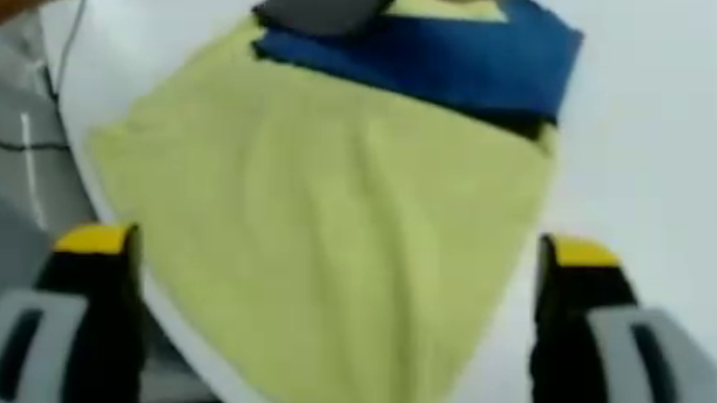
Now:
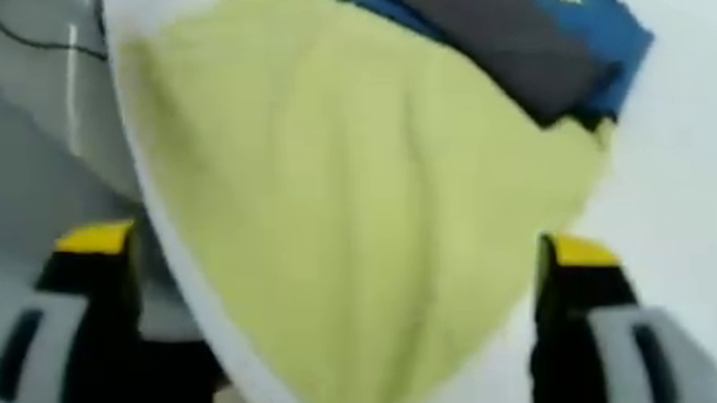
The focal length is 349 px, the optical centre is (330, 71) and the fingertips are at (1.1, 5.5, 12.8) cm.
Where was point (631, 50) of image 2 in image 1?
[563, 53]
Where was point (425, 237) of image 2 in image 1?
[397, 265]
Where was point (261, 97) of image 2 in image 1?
[221, 166]
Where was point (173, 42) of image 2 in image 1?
[130, 126]
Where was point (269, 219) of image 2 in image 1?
[251, 276]
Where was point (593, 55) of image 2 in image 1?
[525, 67]
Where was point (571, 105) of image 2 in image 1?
[511, 119]
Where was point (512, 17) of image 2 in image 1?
[442, 48]
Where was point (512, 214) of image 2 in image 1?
[474, 229]
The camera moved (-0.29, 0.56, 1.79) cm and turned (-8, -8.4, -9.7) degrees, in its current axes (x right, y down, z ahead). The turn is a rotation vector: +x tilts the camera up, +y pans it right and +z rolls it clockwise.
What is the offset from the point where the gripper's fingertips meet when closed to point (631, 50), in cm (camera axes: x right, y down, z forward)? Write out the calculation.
In image 1: (563, 53)
Lens distortion: too large to triangulate
Estimated depth ≈ 21.1 cm
Right of the camera ≈ 25.1 cm
Down from the camera ≈ -1.8 cm
From the fingertips = (right, down, depth) - fingertips = (25.1, -1.8, 21.1) - (1.1, 5.5, 12.8) = (24.0, -7.3, 8.3) cm
Is that point where the fingertips would close? no
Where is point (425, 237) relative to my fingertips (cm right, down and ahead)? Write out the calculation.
In image 1: (397, 265)
Lens distortion: too large to triangulate
Estimated depth ≈ 15.7 cm
Right of the camera ≈ 4.8 cm
Down from the camera ≈ 8.4 cm
From the fingertips = (right, down, depth) - fingertips = (4.8, 8.4, 15.7) - (1.1, 5.5, 12.8) = (3.7, 2.9, 2.9) cm
Is that point where the fingertips would close? no
